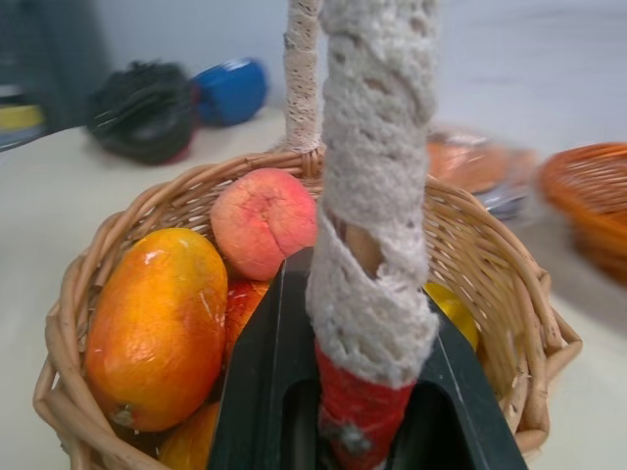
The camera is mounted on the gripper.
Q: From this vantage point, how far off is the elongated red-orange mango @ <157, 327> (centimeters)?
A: 15.3 centimeters, roughly.
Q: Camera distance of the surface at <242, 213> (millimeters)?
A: That's 211 millimeters.
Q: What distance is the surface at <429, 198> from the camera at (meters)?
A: The surface at <429, 198> sits about 0.242 meters away.
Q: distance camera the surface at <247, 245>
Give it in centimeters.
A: 20.7 centimeters from the camera.
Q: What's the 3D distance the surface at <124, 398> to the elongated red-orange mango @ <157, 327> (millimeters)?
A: Around 27 millimeters, point to point.
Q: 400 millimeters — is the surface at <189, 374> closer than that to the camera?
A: yep
